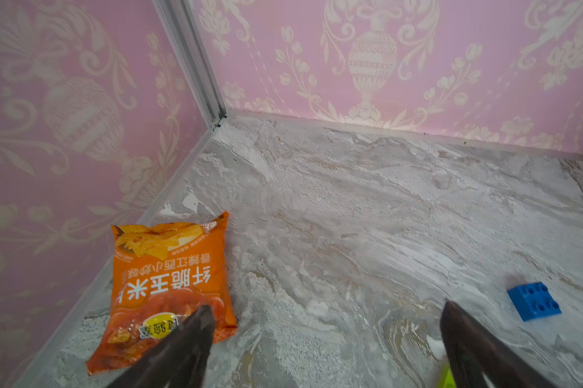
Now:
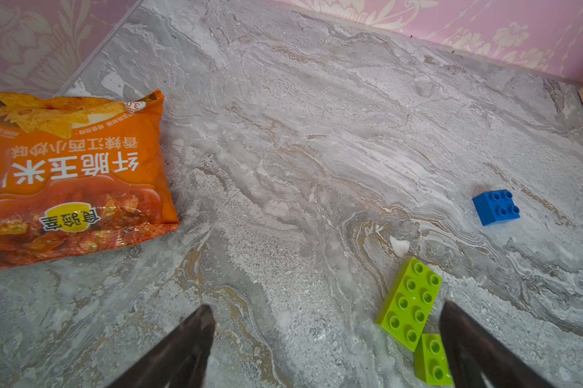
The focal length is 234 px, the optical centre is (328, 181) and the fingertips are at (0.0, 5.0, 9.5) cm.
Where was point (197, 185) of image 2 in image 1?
[250, 287]
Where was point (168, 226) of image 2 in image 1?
[229, 330]
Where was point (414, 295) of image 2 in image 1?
out of view
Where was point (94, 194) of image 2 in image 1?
[178, 304]
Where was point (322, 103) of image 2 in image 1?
[352, 204]
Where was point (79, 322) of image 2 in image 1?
out of view
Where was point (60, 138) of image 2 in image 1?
[159, 259]
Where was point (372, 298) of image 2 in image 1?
out of view
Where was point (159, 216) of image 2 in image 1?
[222, 321]
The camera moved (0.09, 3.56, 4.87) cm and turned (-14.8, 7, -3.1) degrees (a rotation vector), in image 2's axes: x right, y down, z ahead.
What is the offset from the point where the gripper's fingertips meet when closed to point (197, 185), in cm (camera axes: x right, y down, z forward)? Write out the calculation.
In image 1: (250, 287)
Lens distortion: small, but non-square pixels can throw off triangulation
Depth by eye ~ 23.2 cm
Right of the camera = (x - centre x) * depth / focal length = (197 - 328) * 23.2 / 234 = -13.0 cm
Down from the camera = (y - centre y) * depth / focal length = (185 - 181) * 23.2 / 234 = 0.4 cm
From the fingertips = (right, down, depth) - fingertips = (-13.0, 0.4, 23.2) - (0.0, 5.0, 9.5) = (-13.0, -4.6, 13.7) cm
Between the fingers? no
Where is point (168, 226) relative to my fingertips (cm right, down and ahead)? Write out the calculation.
In image 1: (229, 330)
Lens distortion: small
Corrected for the turn = (229, 330) rotated by (14.8, -7, 3.1) degrees = (201, 256)
Shift in x = 201 - 168 = 33 px
Pixels from centre = 201 - 328 = -127 px
Depth = (focal length * move right - pixels from centre * move ahead) / shift = (234 * 0.09 - (-127) * 4.87) / 33 = (21.06 - (-618.49)) / 33 = 639.55 / 33 = 19.4 cm
Right of the camera ~ -13.3 cm
Down from the camera ~ 3.5 cm
From the fingertips = (right, down, depth) - fingertips = (-13.3, 3.5, 19.4) - (0.0, 5.0, 9.5) = (-13.3, -1.5, 9.9) cm
Between the fingers? no
